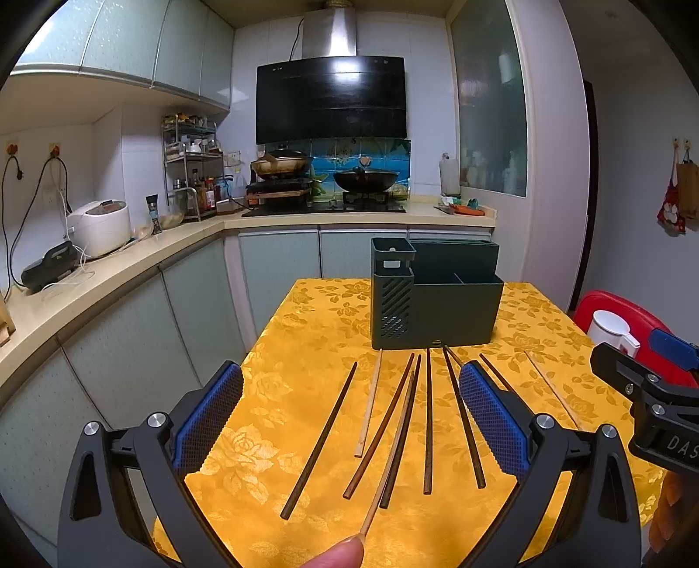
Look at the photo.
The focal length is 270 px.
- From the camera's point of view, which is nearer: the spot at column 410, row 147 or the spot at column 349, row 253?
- The spot at column 349, row 253
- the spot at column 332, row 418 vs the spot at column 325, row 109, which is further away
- The spot at column 325, row 109
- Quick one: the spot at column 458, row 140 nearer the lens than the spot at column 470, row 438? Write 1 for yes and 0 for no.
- 0
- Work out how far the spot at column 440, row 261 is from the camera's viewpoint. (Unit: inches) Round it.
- Approximately 16 inches
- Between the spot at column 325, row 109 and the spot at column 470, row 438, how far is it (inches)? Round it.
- Approximately 60 inches
